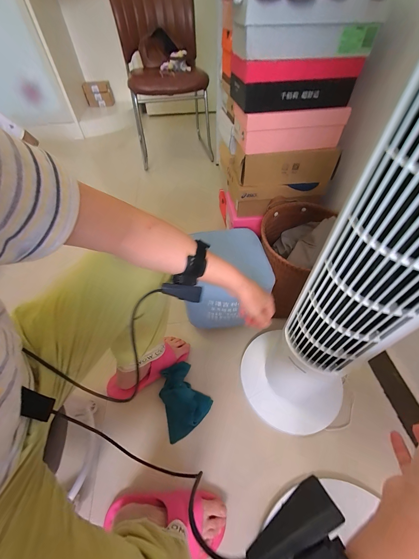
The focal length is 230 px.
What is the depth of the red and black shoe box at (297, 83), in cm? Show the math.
Edge pixels: (230, 83), (354, 86)
Physical size: about 33.3 cm
Apparent size = sqrt((354 - 230)^2 + (86 - 83)^2) = 124 px
Distance = focal length * physical size / apparent size = 230 * 33.3 / 124 = 61.8 cm
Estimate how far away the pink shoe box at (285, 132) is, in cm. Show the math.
Edge pixels: (233, 128), (342, 131)
Physical size: about 33.2 cm
Apparent size = sqrt((342 - 233)^2 + (131 - 128)^2) = 109 px
Distance = focal length * physical size / apparent size = 230 * 33.2 / 109 = 70.1 cm
